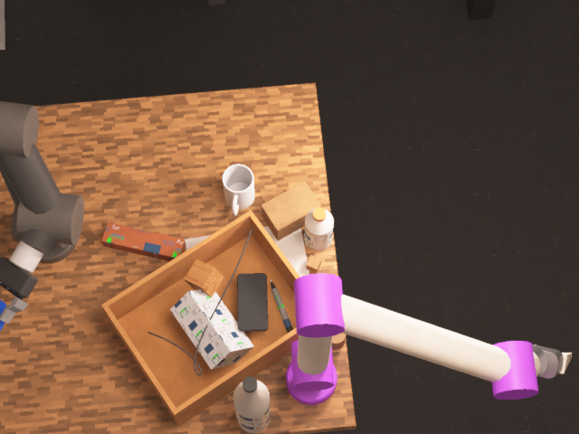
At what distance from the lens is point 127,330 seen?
2646 millimetres

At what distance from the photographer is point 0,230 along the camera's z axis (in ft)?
9.000

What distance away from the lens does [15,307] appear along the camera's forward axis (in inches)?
90.94

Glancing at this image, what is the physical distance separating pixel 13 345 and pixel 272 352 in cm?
60.6

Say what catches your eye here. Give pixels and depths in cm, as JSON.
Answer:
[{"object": "mug", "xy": [238, 187], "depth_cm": 278.2}, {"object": "bottle", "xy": [252, 405], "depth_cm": 236.6}]

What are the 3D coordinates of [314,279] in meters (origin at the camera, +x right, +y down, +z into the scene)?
(0.045, 0.113, 2.068)

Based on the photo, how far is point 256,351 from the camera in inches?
103.47

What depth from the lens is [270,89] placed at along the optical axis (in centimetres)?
288.9

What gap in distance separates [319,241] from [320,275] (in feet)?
1.952

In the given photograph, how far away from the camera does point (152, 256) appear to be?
270.7 centimetres

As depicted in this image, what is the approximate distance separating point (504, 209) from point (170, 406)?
5.391ft

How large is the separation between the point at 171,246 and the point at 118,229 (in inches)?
5.21

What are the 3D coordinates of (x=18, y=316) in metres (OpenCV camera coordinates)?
(-0.628, 0.232, 2.662)

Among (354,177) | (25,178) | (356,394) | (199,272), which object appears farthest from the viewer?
(354,177)

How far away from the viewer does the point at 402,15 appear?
4004 millimetres

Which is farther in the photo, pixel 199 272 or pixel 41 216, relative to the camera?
pixel 199 272

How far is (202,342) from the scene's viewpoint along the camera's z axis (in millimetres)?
2539

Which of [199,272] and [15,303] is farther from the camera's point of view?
[199,272]
